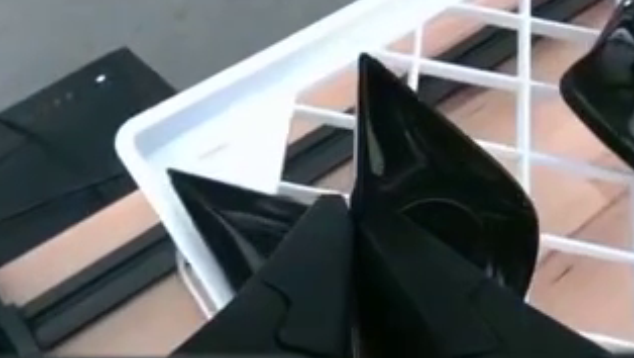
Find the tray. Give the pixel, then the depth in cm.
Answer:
(453, 9), 22.0 cm

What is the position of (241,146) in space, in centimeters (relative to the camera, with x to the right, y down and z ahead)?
(-2.3, -1.0, 19.9)

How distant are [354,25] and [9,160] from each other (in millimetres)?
592

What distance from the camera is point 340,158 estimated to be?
36.0cm

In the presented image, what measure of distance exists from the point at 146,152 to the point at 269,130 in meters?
0.04

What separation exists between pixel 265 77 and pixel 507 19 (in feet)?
0.28

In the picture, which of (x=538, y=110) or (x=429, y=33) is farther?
(x=538, y=110)

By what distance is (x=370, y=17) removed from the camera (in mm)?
215

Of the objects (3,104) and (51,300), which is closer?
(51,300)

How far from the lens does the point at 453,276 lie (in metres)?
0.08

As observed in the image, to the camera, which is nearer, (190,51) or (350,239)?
(350,239)

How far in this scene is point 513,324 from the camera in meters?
0.07

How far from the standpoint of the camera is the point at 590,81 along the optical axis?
188 millimetres

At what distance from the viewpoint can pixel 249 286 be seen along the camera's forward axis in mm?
74

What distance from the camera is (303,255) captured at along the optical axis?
0.269 ft

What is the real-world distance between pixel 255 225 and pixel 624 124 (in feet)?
0.35

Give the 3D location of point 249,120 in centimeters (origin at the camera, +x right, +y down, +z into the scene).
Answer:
(-2.1, -1.8, 20.3)

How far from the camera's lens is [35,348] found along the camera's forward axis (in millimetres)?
291

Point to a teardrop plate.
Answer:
(420, 183)
